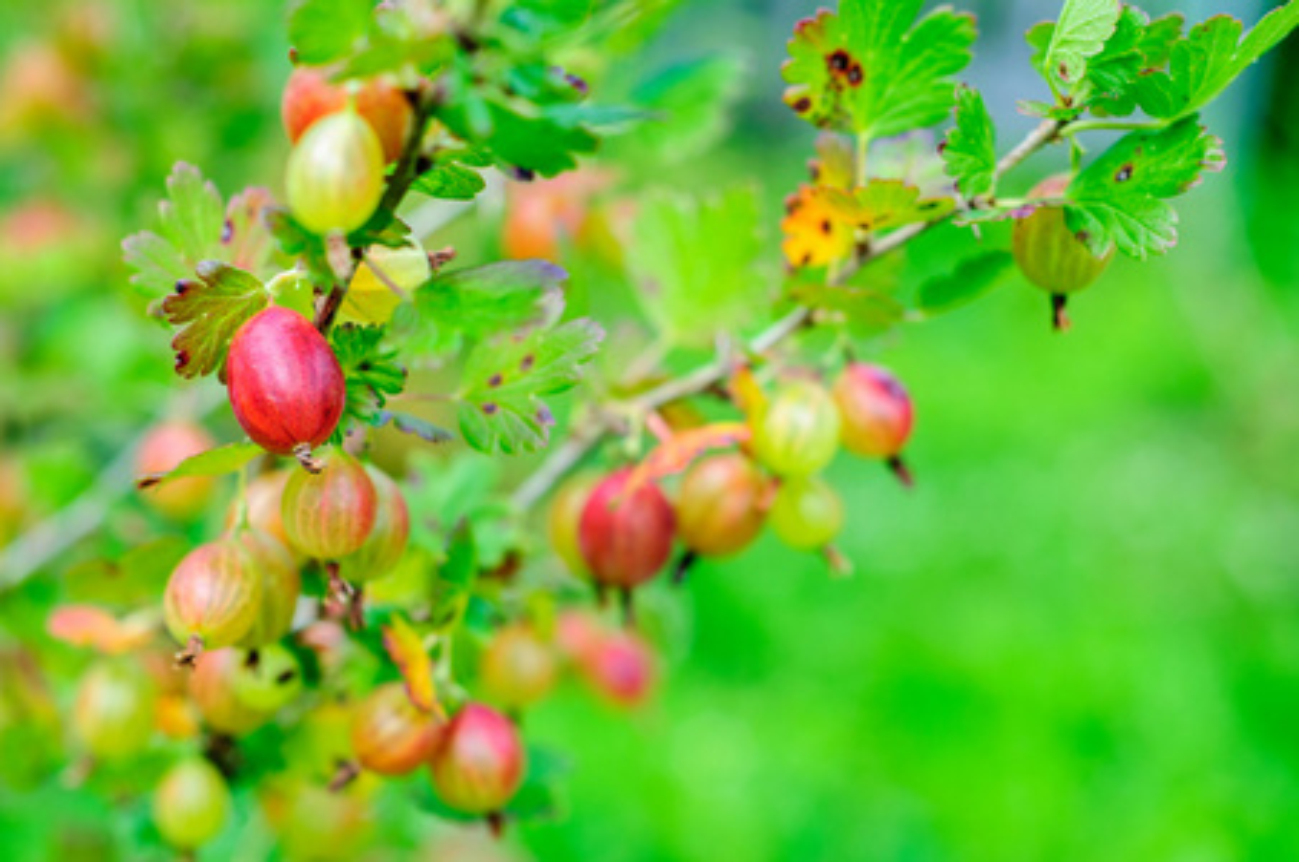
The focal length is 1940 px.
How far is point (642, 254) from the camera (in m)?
0.402
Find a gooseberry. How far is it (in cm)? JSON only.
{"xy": [285, 383], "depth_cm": 26.1}
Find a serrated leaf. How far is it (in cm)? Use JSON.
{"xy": [481, 306], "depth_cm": 29.1}
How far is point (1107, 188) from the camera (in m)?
0.294
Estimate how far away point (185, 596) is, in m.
0.288
